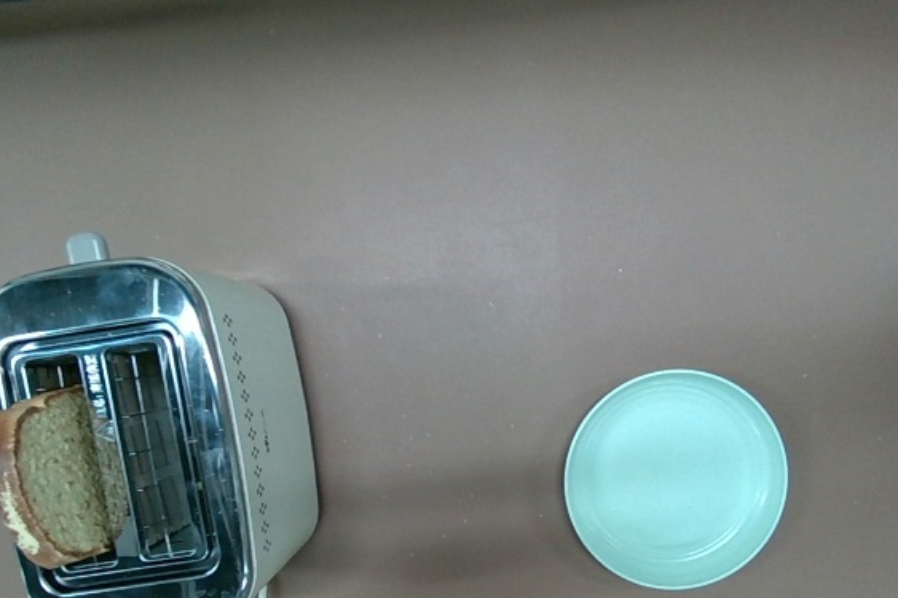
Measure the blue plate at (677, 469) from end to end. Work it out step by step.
Actual size ~ 19.9 cm
Edge pixels: (565, 479), (787, 479)
Apparent size = 787 - 565 = 222 px
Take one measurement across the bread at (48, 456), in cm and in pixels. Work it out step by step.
Actual size ~ 10.1 cm
Edge pixels: (29, 400), (82, 558)
Apparent size = sqrt((82 - 29)**2 + (558 - 400)**2) = 167 px
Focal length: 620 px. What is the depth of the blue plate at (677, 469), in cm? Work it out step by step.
Distance from the camera = focal length * actual size / apparent size = 620 * 19.9 / 222 = 55.6 cm
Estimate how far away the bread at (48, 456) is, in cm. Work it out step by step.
Distance from the camera = focal length * actual size / apparent size = 620 * 10.1 / 167 = 37.5 cm
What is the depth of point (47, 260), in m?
0.56
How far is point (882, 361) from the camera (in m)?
0.56
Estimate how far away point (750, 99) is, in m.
0.54
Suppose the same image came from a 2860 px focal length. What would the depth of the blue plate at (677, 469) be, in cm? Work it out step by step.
Distance from the camera = focal length * actual size / apparent size = 2860 * 19.9 / 222 = 256.4 cm
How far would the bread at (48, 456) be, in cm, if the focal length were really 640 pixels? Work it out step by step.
Distance from the camera = focal length * actual size / apparent size = 640 * 10.1 / 167 = 38.7 cm
